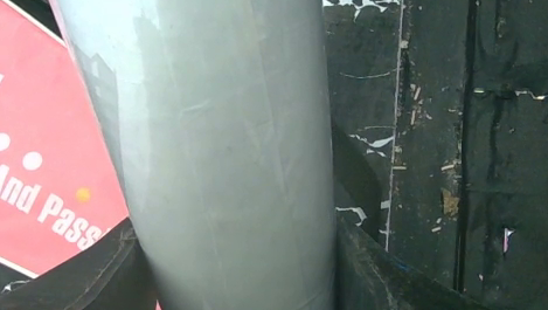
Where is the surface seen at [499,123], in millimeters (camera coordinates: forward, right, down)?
(263, 115, -16)

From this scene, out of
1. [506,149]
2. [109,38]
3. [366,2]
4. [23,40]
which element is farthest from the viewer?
[23,40]

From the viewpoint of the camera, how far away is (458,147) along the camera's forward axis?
0.875ft

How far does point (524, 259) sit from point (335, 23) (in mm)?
156

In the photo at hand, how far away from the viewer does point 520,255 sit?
25.2 centimetres

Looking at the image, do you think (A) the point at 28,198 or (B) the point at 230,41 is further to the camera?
(A) the point at 28,198

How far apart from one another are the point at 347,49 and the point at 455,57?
0.057 m

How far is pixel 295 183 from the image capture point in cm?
10.2

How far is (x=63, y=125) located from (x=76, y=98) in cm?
1.8

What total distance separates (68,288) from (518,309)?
0.753 feet

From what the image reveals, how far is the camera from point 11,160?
0.978 feet

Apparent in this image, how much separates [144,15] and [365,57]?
21.1 centimetres

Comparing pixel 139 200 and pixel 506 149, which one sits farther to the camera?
pixel 506 149

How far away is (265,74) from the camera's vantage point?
91mm

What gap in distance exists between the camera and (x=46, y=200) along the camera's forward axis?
0.957 feet

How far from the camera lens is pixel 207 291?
0.107 meters

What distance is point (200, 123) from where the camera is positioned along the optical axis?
0.091m

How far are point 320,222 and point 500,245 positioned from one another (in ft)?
0.587

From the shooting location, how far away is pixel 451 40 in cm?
27.5

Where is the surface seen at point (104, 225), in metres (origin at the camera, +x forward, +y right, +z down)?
(0.285, -0.097, 0.040)

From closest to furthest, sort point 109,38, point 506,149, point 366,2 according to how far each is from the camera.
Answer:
point 109,38
point 506,149
point 366,2

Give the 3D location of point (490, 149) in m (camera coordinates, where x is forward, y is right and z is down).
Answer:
(0.263, 0.110, -0.003)
